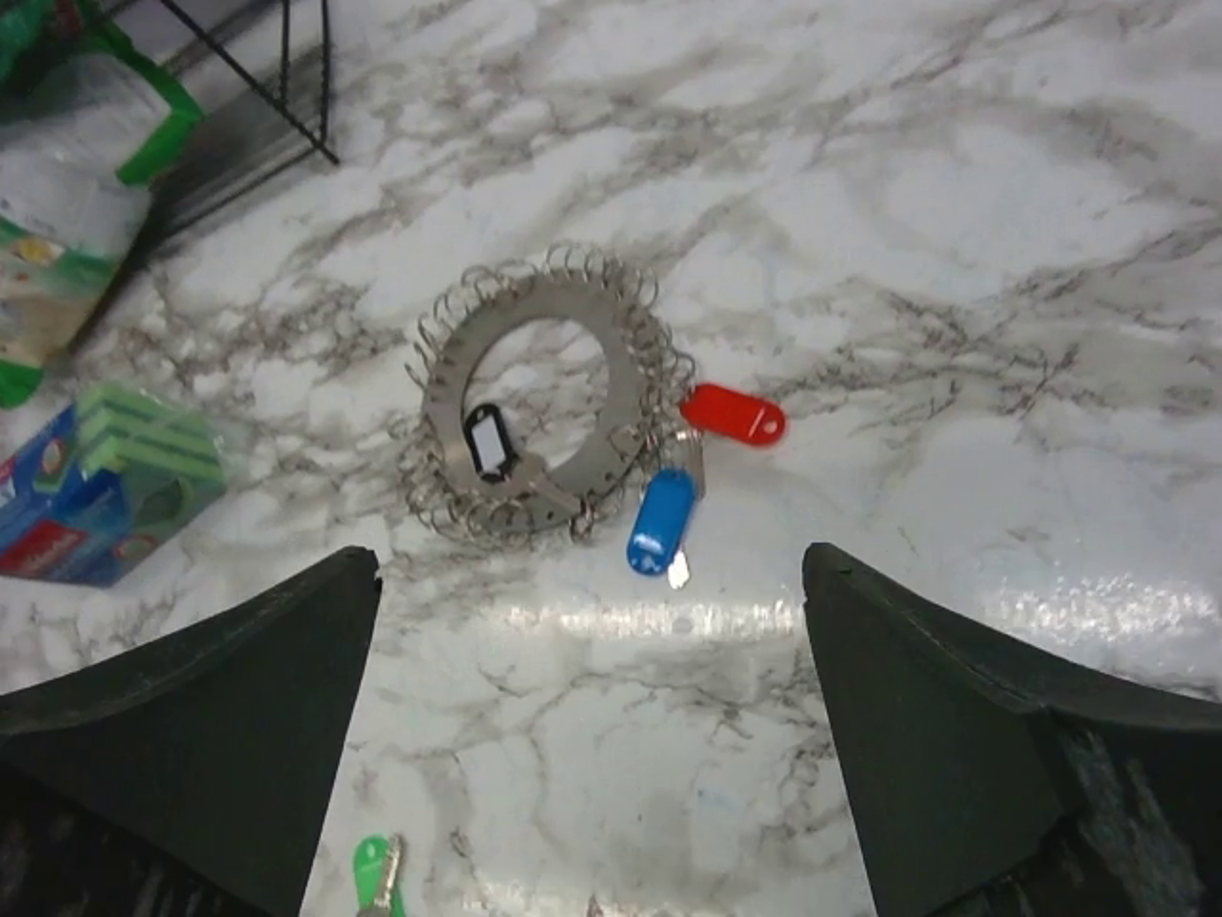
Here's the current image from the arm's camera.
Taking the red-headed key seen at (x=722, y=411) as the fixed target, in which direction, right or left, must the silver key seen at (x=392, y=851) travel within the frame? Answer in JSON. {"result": "right"}
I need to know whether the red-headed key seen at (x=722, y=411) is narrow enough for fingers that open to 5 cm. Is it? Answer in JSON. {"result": true}
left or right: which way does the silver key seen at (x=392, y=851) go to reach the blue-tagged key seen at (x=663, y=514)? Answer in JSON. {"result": "right"}
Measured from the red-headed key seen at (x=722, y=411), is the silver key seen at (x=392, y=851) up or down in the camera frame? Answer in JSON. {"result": "down"}
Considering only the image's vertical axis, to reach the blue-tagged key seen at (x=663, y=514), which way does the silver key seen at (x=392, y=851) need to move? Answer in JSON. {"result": "up"}
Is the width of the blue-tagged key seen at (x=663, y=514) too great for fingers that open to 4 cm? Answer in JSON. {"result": false}
